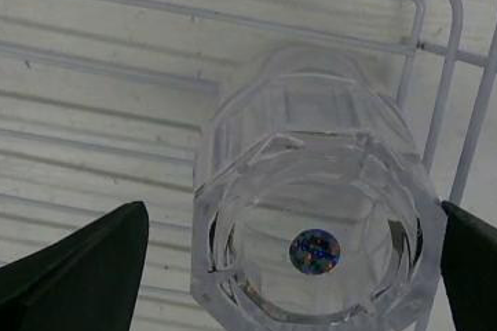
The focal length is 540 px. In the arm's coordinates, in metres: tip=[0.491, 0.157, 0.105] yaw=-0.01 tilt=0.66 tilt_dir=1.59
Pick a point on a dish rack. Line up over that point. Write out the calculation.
Dish rack: pixel (15, 167)
Spot straight below the gripper: (286, 192)
Offset right in the image ≈ -0.126 m
Offset up in the image ≈ -0.021 m (as if seen from straight overhead; perspective puts the point's pixel above the landing spot)
Image right, in the arm's axes = (cos(yaw), sin(yaw)) = (cos(-0.01), sin(-0.01)) = (1.000, -0.010)
Image up, in the arm's axes = (-sin(yaw), cos(yaw)) = (0.010, 1.000)
Move = offset right · image right + offset up · image up = -0.126 · (1.000, -0.010) + (-0.021) · (0.010, 1.000) = (-0.126, -0.020) m
Goal = tip + move = (0.491, 0.157) + (-0.126, -0.020) = (0.365, 0.137) m
Length of the move = √((-0.126)² + (-0.020)²) = 0.128 m
Already lined up (within 0.02 m)? 0.128 ≥ 0.02, so no
